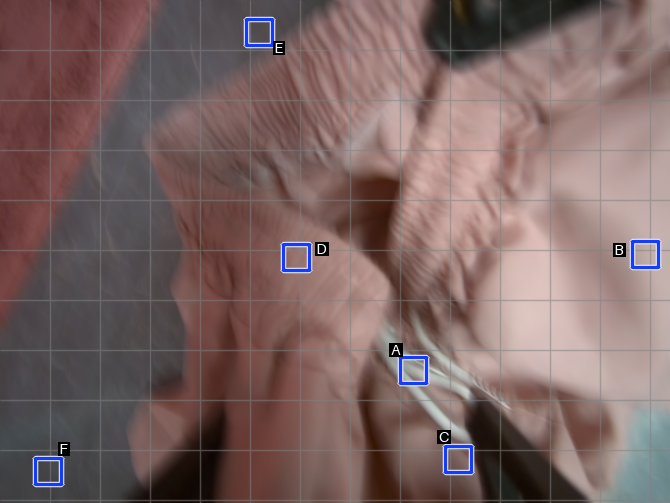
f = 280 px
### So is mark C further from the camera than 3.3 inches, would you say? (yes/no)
yes

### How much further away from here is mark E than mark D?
Around 6.1 inches deeper.

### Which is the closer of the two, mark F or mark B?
mark B

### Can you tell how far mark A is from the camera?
6.1 inches, roughly.

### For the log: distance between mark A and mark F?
approx 16.1 inches

